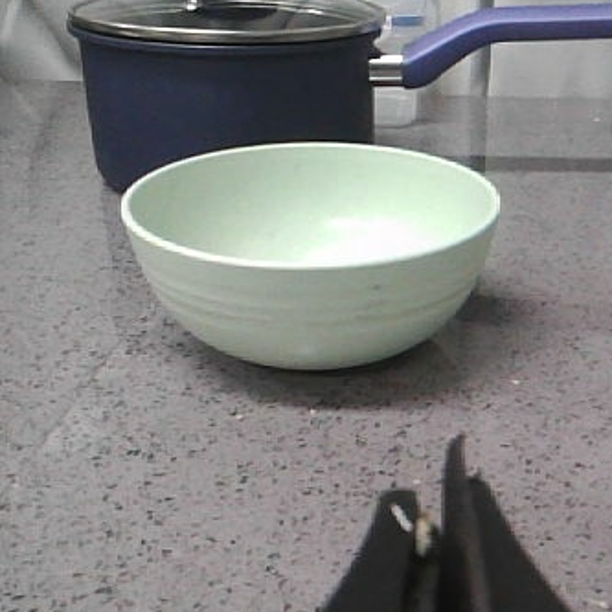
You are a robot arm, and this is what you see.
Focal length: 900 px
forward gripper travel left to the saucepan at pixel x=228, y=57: 358 millimeters
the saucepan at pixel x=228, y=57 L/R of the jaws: left
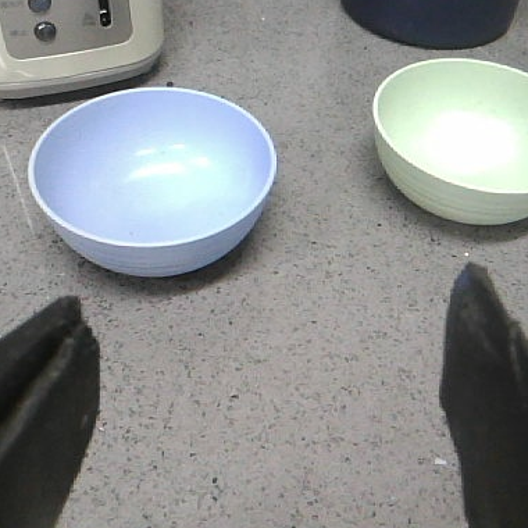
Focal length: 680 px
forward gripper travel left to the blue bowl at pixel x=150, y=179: 310 millimeters
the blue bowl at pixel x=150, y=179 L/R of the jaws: left
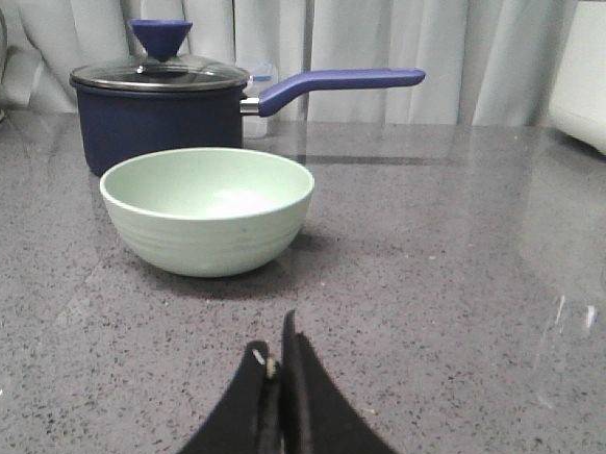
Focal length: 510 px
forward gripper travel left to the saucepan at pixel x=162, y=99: 358 millimeters
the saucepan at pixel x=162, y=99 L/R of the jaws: left
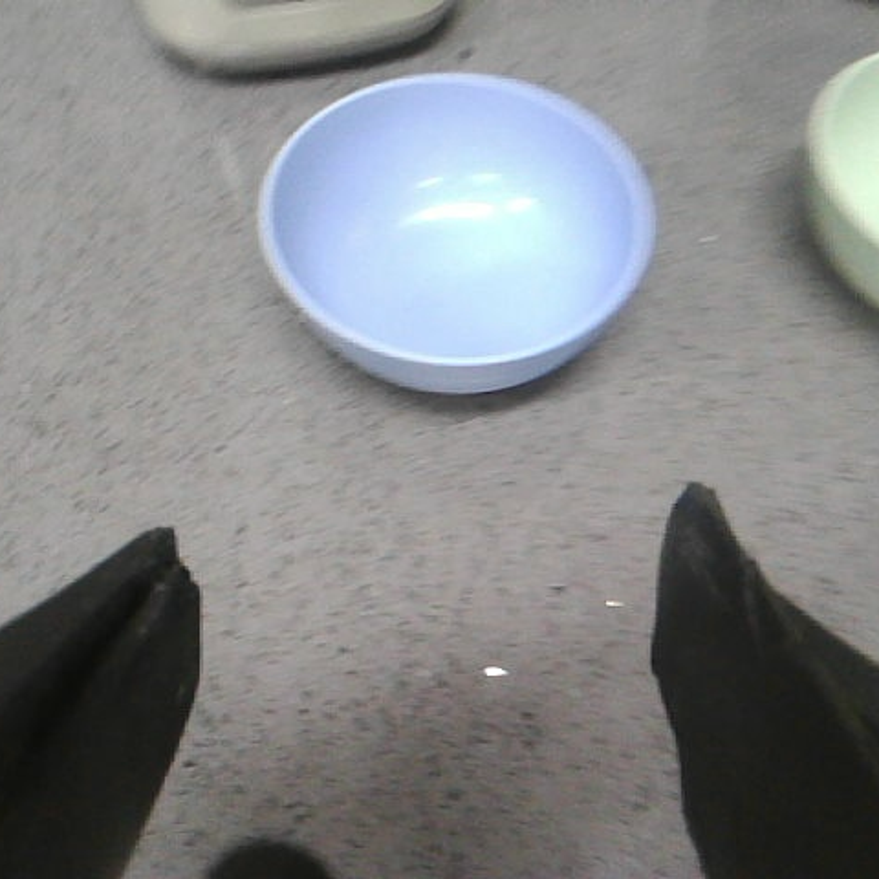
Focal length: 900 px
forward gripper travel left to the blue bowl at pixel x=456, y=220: 268 millimeters
